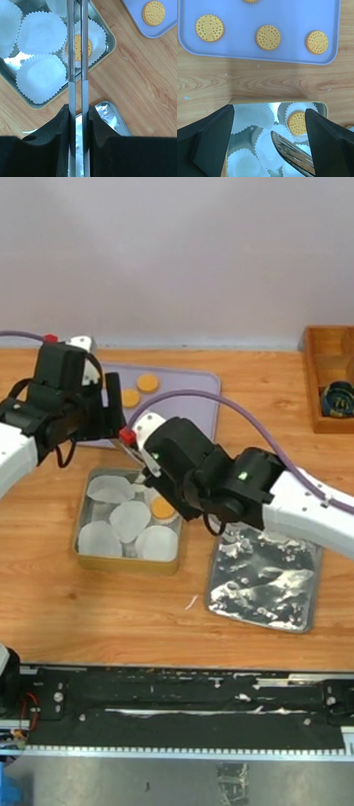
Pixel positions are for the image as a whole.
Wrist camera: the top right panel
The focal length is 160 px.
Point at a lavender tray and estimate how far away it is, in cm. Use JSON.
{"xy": [294, 14], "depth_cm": 32.1}
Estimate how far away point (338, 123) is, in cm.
36.3
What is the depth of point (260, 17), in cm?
30.7
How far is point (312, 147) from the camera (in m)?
0.122
